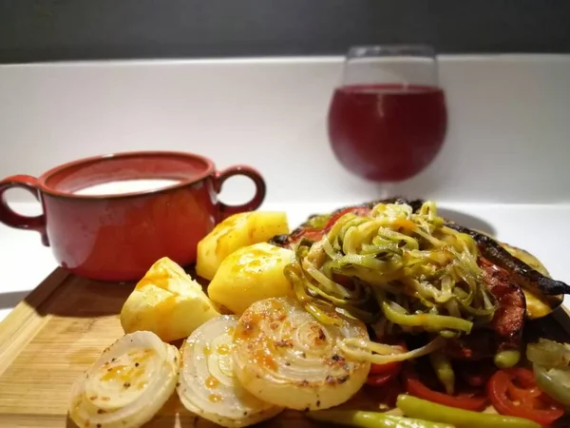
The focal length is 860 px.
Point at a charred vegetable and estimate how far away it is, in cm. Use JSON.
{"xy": [296, 356], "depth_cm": 44.4}
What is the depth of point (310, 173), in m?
0.84
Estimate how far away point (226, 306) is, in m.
0.52
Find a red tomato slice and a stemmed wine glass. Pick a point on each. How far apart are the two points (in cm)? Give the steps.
Red tomato slice: at (440, 397), depth ~ 44.9 cm
Stemmed wine glass: at (388, 112), depth ~ 66.9 cm
Difference across the image ~ 17.5 cm
Depth difference = 66.9 - 44.9 = 22.0 cm
Distance = sqrt(difference across the image**2 + depth difference**2) = sqrt(17.5**2 + 22.0**2) = 28.1 cm
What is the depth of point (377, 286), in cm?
48.4
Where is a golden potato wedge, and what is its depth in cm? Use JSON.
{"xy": [166, 303], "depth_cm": 50.0}
